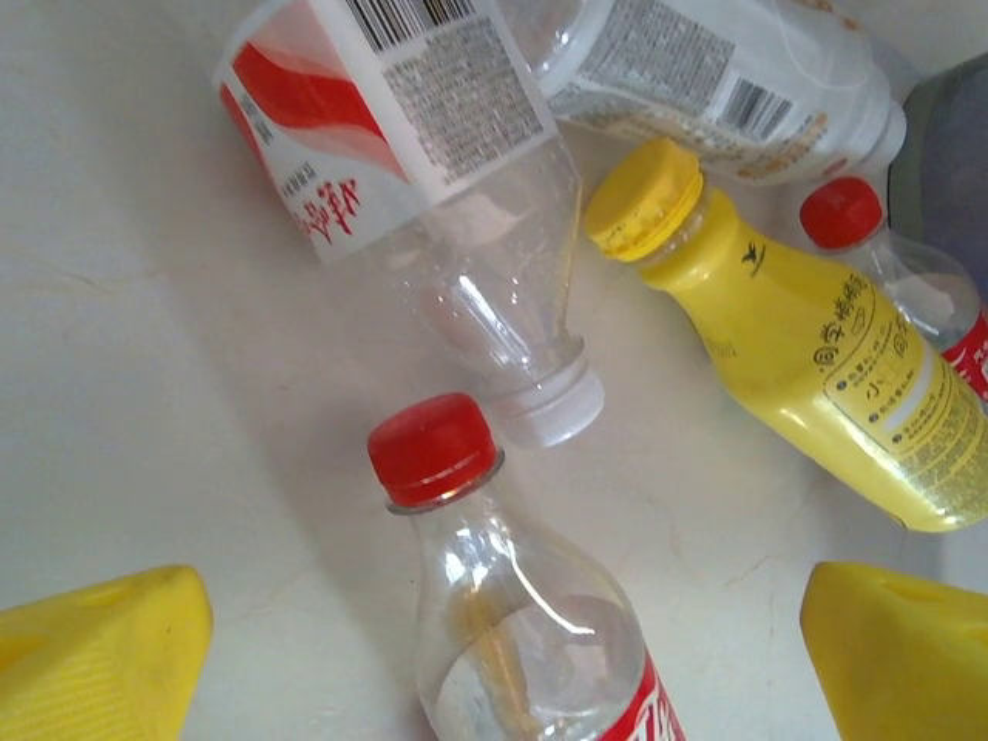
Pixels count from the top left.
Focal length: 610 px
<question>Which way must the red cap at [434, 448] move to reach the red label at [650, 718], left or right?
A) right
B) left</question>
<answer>A)</answer>
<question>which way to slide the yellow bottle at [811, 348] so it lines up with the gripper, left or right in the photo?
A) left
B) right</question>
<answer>A)</answer>
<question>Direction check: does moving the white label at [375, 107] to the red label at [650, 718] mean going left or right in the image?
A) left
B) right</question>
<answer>B)</answer>
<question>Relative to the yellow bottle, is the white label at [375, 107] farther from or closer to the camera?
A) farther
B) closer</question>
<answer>B)</answer>
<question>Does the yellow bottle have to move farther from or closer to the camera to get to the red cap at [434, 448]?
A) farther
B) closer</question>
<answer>B)</answer>
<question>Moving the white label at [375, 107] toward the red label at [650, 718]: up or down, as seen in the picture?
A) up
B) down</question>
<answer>B)</answer>
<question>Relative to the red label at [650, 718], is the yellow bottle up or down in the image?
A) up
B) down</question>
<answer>A)</answer>
